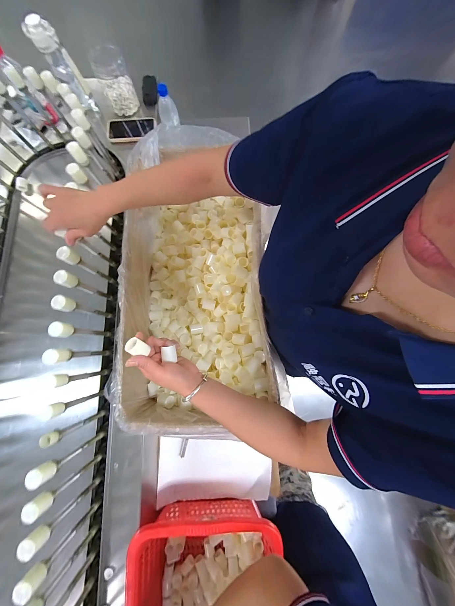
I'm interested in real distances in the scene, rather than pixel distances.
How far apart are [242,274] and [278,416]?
32.2cm

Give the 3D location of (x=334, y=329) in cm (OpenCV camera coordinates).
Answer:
(11.4, 2.8, 23.1)

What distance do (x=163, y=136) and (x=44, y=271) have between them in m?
0.668

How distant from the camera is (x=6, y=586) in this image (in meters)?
0.605

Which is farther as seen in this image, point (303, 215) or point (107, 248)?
point (107, 248)

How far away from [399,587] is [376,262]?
6.788 ft

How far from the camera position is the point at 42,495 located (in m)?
0.379

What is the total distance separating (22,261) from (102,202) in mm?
575

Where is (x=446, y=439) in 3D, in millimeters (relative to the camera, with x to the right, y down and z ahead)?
(179, 112, 179)

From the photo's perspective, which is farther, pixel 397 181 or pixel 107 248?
pixel 107 248

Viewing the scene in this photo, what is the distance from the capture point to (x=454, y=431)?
0.569 ft

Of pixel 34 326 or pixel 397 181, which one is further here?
pixel 34 326

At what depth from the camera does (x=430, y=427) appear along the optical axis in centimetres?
18.5

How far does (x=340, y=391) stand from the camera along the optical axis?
25.7cm

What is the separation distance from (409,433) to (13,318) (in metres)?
0.967

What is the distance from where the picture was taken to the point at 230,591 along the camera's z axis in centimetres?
44.0

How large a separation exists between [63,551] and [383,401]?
64.2cm

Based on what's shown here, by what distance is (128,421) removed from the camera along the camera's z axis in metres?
0.415

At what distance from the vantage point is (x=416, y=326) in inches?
6.97

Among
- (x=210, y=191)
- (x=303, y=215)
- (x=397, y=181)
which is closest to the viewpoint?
(x=397, y=181)

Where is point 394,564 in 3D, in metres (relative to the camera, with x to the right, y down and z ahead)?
(0.959, 1.497, 1.251)

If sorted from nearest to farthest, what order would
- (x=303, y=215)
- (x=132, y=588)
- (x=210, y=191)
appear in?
(x=303, y=215), (x=210, y=191), (x=132, y=588)

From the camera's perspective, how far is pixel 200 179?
1.263 ft
